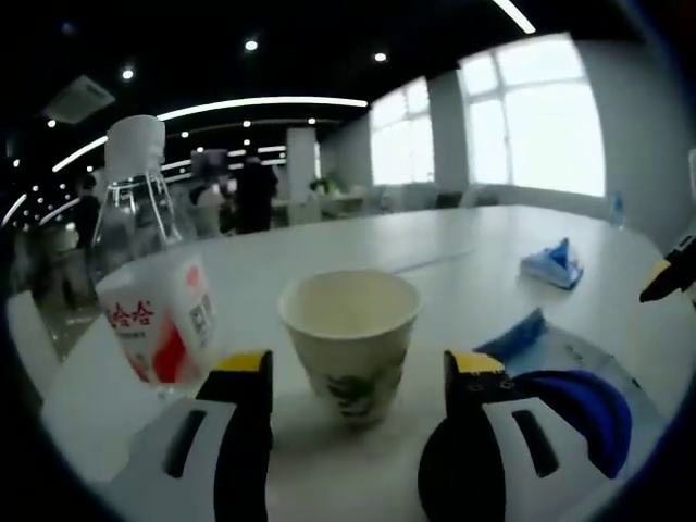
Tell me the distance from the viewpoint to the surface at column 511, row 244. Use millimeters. 468 mm
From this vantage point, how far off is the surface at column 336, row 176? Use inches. 223.2 in
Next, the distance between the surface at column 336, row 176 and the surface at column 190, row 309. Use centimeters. 596.2 cm
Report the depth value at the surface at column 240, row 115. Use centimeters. 377.4 cm
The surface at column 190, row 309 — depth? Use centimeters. 7.5 cm
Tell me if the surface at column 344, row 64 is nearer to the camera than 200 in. Yes
